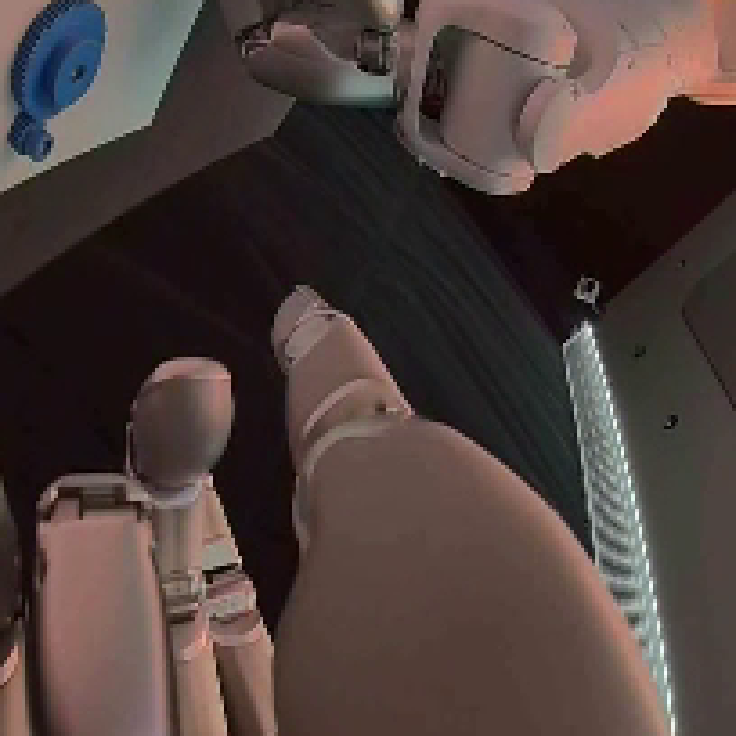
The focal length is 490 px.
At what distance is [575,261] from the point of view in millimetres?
3275

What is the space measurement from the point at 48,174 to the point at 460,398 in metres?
1.550

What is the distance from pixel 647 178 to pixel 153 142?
354.4 cm

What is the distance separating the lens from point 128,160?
419 mm

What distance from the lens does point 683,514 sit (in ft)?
7.076

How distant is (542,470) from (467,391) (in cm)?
59.7

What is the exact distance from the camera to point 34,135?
232 mm

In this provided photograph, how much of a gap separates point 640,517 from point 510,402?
0.965 m

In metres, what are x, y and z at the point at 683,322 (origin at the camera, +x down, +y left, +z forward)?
(-0.303, -2.045, 2.845)

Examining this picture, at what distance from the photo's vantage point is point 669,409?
257.0 centimetres

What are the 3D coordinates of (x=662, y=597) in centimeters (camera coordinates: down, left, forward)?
(80.4, -142.4, 198.4)

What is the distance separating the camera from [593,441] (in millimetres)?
2759

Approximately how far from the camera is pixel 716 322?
2.678 metres

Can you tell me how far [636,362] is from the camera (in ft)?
9.615

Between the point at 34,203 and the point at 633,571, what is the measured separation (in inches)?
100.89

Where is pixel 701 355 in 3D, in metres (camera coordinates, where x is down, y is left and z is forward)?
(-0.136, -2.024, 2.617)

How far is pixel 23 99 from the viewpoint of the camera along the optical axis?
207 mm

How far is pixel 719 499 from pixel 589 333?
144.7 cm
